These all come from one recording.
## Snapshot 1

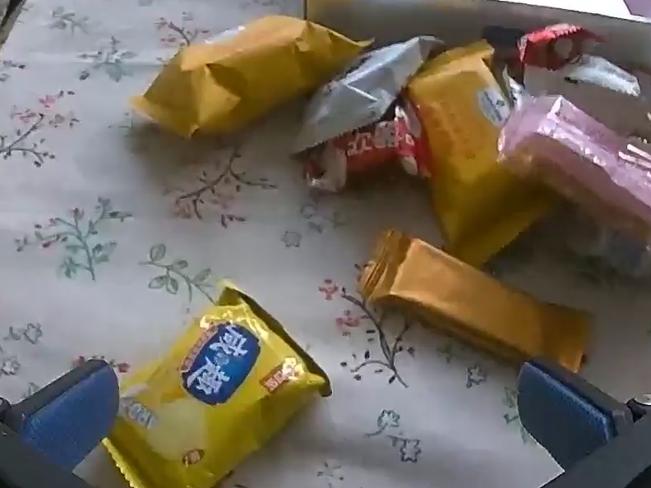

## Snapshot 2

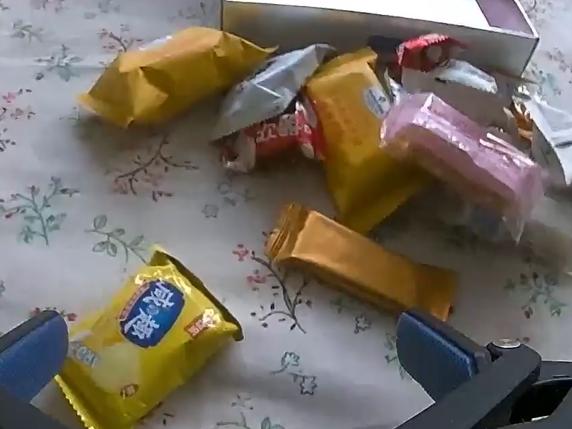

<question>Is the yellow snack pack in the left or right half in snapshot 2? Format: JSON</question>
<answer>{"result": "left"}</answer>
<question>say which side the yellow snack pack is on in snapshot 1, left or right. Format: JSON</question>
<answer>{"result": "left"}</answer>
